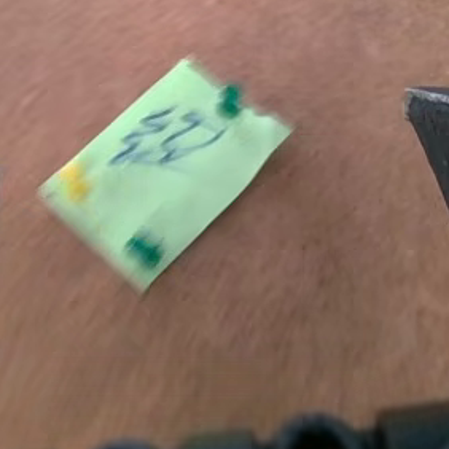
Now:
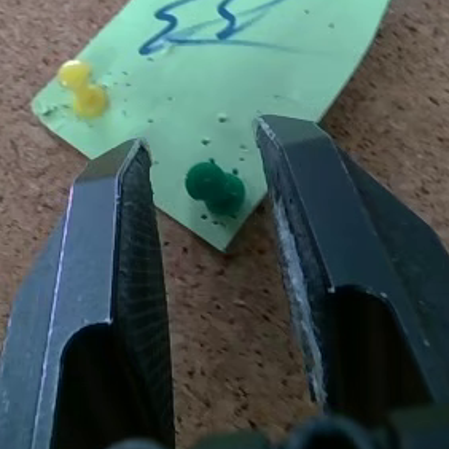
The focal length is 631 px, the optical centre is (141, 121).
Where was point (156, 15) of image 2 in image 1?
[123, 140]
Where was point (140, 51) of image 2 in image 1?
[110, 162]
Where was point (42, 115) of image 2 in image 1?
[44, 197]
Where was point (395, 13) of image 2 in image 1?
[268, 158]
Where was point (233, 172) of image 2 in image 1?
[156, 246]
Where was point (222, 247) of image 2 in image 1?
[142, 289]
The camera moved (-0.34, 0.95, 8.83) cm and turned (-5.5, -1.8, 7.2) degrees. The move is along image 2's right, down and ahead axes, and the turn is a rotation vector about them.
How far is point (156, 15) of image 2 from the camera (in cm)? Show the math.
Match in image 1: (123, 140)
Lens distortion: small
Corrected for the turn = (123, 140) rotated by (5.5, 1.8, -7.2) degrees = (141, 80)
Disparity in y = 80 − 15 = 65 px
Pixels from centre = 80 − 121 = -41 px
Depth = (focal length × move down − pixels from centre × move ahead) / disparity = (631 × 0.95 − (-41) × 8.83) / 65 = (599.45 − (-362.03)) / 65 = 961.48 / 65 = 14.8 cm
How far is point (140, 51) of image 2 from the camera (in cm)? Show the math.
Match in image 1: (110, 162)
Lens distortion: small
Corrected for the turn = (110, 162) rotated by (5.5, 1.8, -7.2) degrees = (131, 104)
Disparity in y = 104 − 51 = 53 px
Pixels from centre = 104 − 121 = -17 px
Depth = (focal length × move down − pixels from centre × move ahead) / disparity = (631 × 0.95 − (-17) × 8.83) / 53 = (599.45 − (-150.11)) / 53 = 749.56 / 53 = 14.1 cm
